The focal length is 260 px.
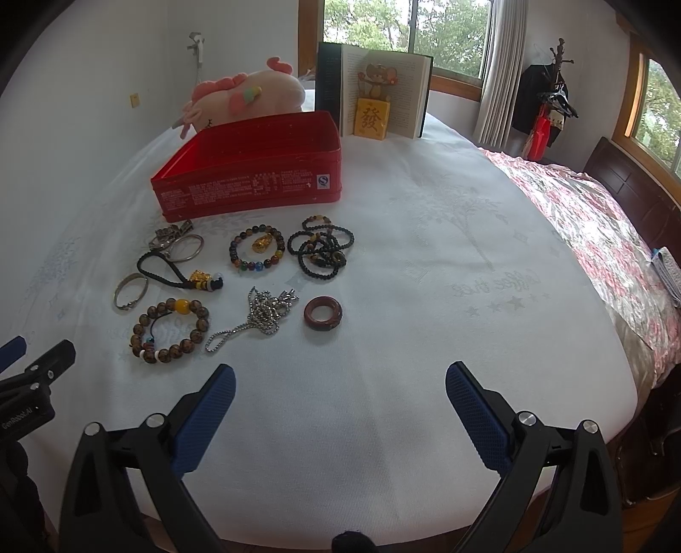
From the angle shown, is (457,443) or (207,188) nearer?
(457,443)

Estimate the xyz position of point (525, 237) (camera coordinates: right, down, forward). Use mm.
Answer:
(254, -72, 286)

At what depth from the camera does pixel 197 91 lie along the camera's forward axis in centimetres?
39.1

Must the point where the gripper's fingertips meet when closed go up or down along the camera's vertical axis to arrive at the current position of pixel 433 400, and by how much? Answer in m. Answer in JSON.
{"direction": "down", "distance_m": 0.040}

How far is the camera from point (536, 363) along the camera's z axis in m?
0.17

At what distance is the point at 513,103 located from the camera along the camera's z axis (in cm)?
138.2

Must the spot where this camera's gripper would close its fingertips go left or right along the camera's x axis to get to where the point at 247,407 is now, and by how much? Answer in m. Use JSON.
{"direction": "left", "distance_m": 0.064}

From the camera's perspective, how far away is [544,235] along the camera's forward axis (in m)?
0.29

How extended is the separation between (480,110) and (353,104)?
6.272 ft

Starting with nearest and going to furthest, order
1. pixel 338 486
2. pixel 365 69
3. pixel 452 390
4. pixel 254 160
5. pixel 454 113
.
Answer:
pixel 452 390
pixel 338 486
pixel 254 160
pixel 365 69
pixel 454 113

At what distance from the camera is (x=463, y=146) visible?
1.644ft

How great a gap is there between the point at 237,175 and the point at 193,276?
0.13 m

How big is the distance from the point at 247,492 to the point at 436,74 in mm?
2364

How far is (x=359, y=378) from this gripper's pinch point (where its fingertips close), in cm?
5.2

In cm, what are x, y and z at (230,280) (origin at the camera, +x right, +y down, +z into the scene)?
(-10.2, -0.9, 23.0)

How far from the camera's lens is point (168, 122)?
4.216ft

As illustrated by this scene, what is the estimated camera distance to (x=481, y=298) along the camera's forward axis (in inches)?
8.55

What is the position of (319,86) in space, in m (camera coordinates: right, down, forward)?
(-0.041, -0.413, 0.412)

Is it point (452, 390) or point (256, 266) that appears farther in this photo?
point (256, 266)

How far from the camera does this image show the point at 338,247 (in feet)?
0.81

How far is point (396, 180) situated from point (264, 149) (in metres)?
0.27

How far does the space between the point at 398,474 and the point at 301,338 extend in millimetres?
119

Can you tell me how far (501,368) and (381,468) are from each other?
0.397 feet

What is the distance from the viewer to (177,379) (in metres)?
0.17

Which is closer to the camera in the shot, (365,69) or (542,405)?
(542,405)

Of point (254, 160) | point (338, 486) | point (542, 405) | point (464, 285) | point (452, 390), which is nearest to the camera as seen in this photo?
point (452, 390)

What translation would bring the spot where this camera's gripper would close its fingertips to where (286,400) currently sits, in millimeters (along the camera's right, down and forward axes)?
(-36, 37, 33)
